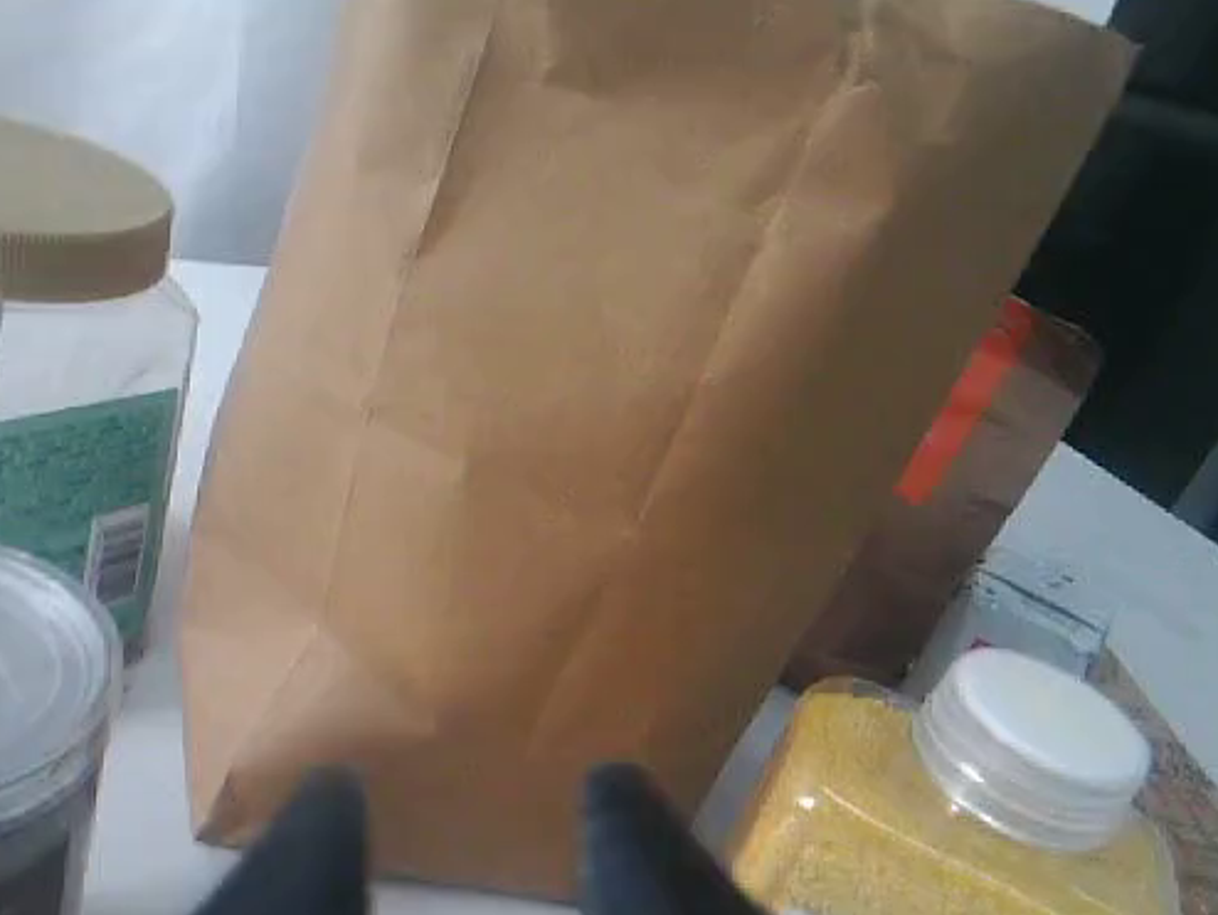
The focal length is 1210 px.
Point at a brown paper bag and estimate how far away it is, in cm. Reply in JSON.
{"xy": [642, 270], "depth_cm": 26.6}
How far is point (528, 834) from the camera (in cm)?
36.5
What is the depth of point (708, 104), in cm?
24.9
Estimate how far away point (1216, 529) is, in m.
2.415
